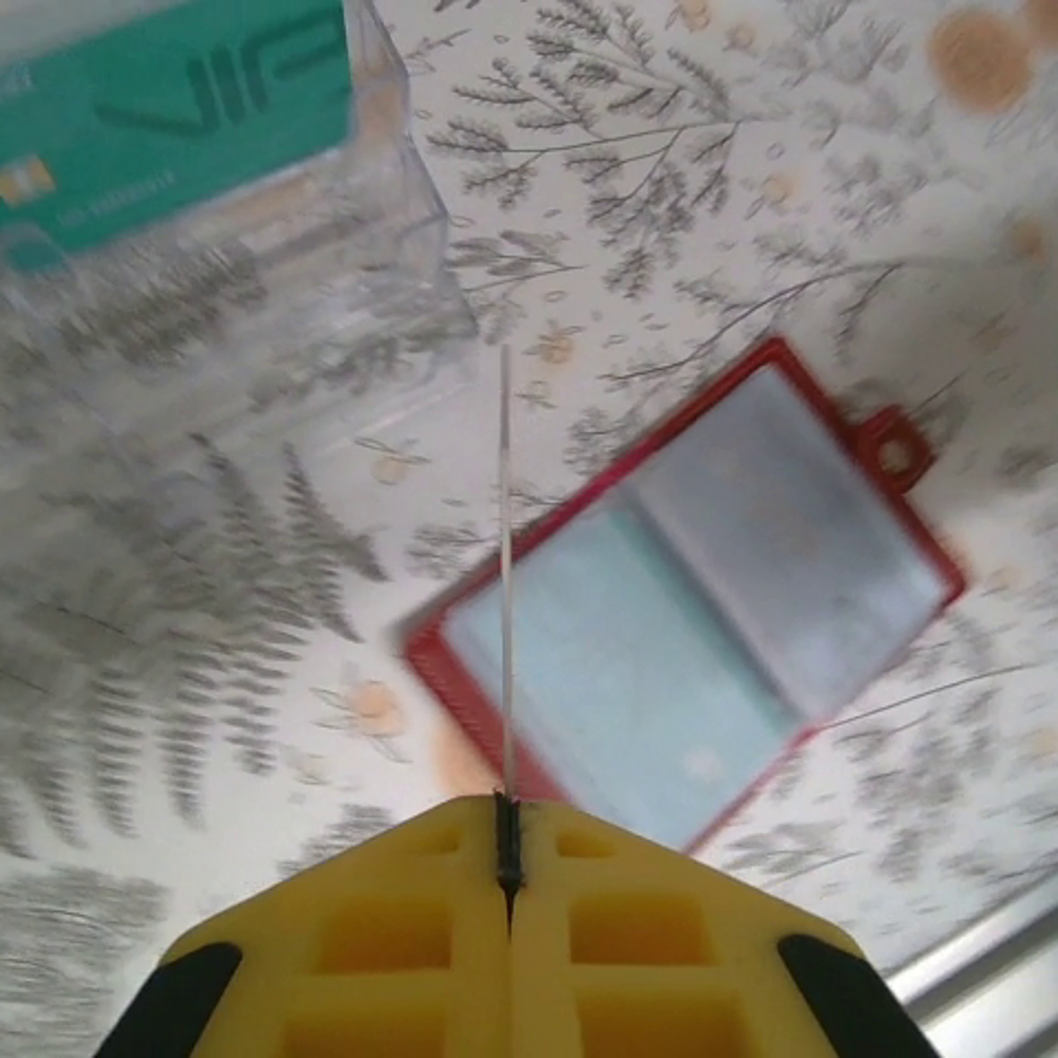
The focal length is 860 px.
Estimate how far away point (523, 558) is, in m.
0.252
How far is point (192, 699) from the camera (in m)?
0.239
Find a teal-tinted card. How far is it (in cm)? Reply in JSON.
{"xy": [124, 126], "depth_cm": 17.3}
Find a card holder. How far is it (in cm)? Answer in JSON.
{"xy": [746, 567], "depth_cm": 25.8}
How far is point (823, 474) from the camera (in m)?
0.266
